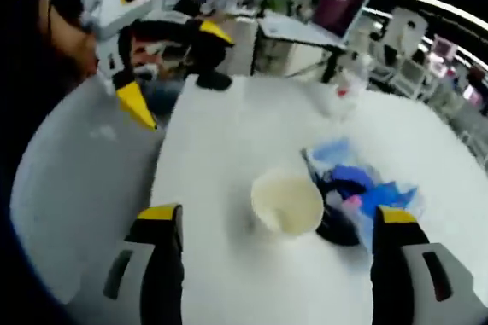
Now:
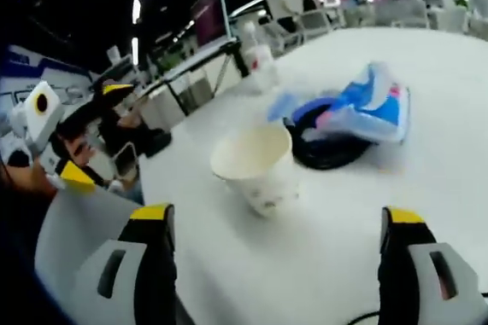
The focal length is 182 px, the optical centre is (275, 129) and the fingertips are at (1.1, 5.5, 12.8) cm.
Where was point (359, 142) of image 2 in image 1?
[354, 238]
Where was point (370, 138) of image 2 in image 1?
[362, 243]
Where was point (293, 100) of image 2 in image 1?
[345, 152]
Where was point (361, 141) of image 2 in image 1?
[356, 239]
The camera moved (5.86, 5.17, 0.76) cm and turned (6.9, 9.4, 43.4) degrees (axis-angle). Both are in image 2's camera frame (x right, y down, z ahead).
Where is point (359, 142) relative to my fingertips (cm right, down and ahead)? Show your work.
In image 1: (354, 238)
Lens distortion: too large to triangulate
Depth by eye ≈ 19.3 cm
Right of the camera ≈ 9.6 cm
Down from the camera ≈ 1.6 cm
From the fingertips = (right, down, depth) − fingertips = (9.6, 1.6, 19.3) − (1.1, 5.5, 12.8) = (8.5, -3.9, 6.5) cm
Between the fingers? no
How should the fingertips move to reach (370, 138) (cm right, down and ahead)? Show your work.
In image 1: (362, 243)
Lens distortion: too large to triangulate
Depth by eye ≈ 16.3 cm
Right of the camera ≈ 9.4 cm
Down from the camera ≈ 0.9 cm
From the fingertips = (right, down, depth) − fingertips = (9.4, 0.9, 16.3) − (1.1, 5.5, 12.8) = (8.3, -4.6, 3.5) cm
Between the fingers? no
